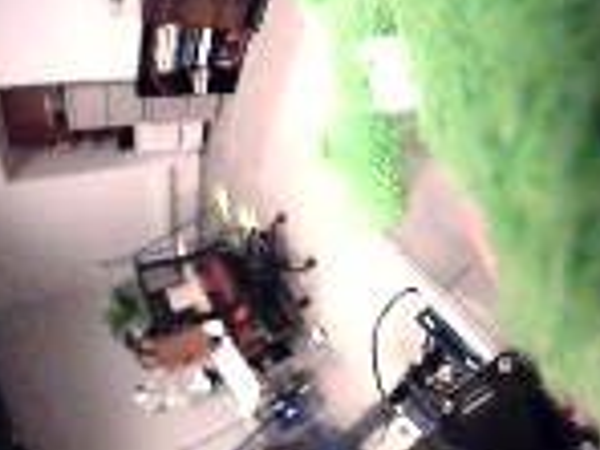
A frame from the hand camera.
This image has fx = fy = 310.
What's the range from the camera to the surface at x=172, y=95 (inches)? roughly 93 inches
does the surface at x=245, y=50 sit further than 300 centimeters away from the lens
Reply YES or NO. NO
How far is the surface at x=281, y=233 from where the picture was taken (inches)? roughly 98 inches
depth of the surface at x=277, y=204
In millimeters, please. roughly 2413 millimeters
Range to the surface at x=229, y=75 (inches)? roughly 100 inches
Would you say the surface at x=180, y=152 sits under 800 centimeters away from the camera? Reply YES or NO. YES
